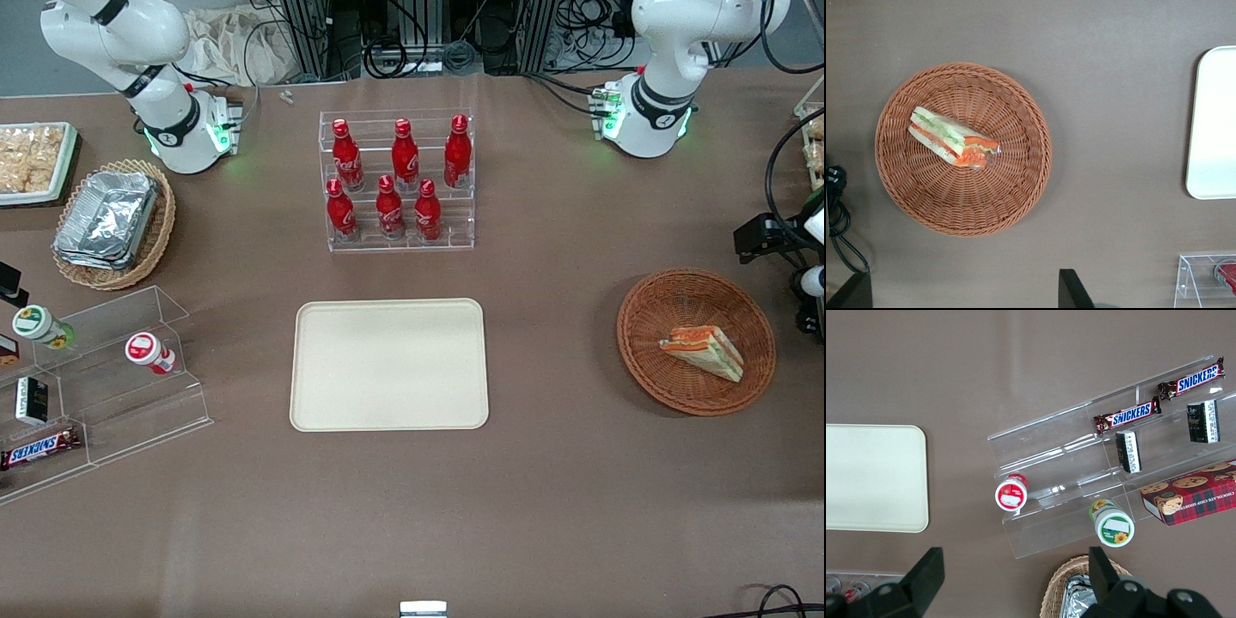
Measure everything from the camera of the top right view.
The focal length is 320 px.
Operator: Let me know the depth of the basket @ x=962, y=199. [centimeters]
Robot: I'd say 59.1 cm.
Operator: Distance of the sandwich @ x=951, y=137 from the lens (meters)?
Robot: Roughly 0.512 m from the viewpoint.
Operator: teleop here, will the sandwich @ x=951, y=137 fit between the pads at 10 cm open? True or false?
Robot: True.
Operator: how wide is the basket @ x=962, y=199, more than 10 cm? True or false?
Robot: True.
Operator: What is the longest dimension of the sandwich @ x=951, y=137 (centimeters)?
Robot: Best guess, 14.5 cm.
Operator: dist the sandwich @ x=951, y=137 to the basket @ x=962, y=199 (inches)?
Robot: Close to 5.3 in.
